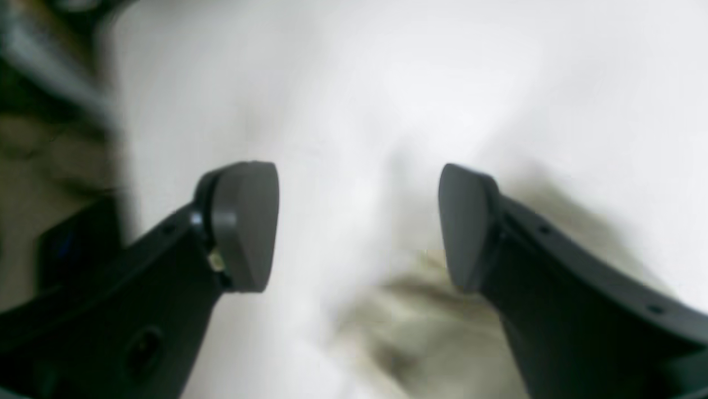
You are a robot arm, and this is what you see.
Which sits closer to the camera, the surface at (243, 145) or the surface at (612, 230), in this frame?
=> The surface at (612, 230), by the look of it.
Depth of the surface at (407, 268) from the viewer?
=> I'd say 24.8 cm.
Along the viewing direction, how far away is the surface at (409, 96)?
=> I'd estimate 28.9 cm.
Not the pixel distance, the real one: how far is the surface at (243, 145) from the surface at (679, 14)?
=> Straight line: 39.6 cm.
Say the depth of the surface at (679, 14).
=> It's about 24.1 cm away.
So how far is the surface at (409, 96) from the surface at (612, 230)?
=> Approximately 19.4 cm.
